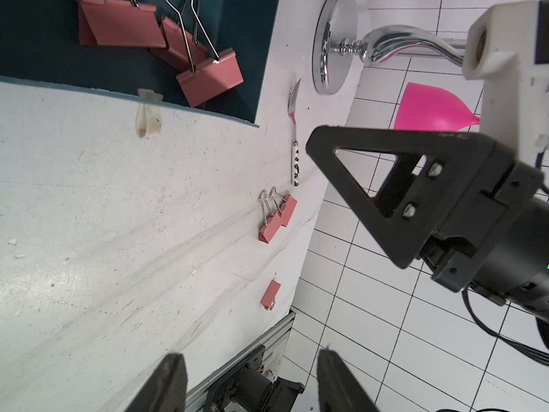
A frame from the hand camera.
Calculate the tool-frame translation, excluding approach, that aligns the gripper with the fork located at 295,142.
0.088 m right / 0.043 m down
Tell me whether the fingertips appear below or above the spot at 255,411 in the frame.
above
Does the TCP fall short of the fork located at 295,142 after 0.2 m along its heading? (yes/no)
yes
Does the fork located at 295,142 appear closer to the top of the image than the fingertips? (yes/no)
yes
